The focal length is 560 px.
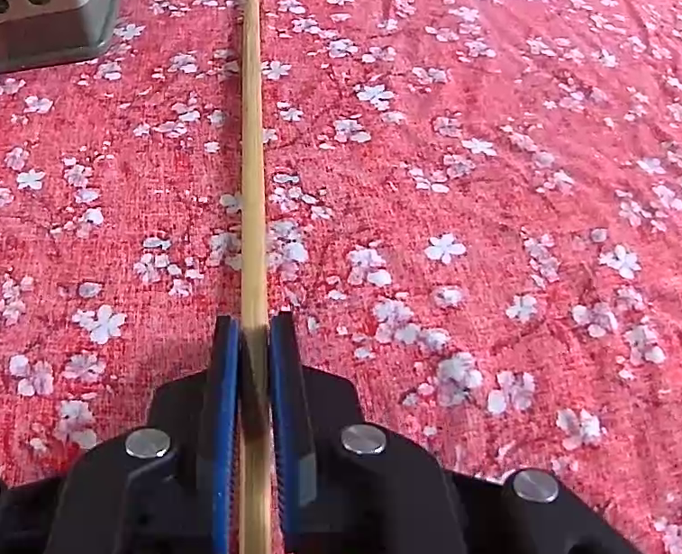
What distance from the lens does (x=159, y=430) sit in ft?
0.262

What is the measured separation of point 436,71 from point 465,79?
0.035 feet

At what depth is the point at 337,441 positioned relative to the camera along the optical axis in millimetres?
80

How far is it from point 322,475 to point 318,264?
7.0 cm

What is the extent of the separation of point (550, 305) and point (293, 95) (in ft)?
0.337

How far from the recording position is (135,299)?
129mm

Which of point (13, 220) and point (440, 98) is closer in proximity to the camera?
point (13, 220)

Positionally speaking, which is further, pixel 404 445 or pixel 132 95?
pixel 132 95

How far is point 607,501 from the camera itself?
0.109 m

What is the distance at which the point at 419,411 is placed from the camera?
12.0 centimetres

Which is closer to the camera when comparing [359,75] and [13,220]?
[13,220]

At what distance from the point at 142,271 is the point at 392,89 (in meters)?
0.101

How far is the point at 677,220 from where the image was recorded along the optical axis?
153 millimetres

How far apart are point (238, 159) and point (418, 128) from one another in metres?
0.057

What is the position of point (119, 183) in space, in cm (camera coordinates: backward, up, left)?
(-14.9, 2.6, 6.3)

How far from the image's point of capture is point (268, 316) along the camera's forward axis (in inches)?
5.11

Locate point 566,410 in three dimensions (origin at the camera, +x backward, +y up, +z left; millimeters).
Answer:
(-121, -32, -53)

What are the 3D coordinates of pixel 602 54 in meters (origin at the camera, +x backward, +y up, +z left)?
(-0.201, 0.087, -0.113)

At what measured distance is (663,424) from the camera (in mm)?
118

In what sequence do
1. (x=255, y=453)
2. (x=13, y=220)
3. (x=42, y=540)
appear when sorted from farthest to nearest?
(x=13, y=220), (x=255, y=453), (x=42, y=540)

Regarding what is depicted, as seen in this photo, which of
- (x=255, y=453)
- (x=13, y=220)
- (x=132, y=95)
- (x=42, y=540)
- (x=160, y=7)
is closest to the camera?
(x=42, y=540)

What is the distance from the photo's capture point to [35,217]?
140 millimetres

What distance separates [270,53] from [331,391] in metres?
0.136
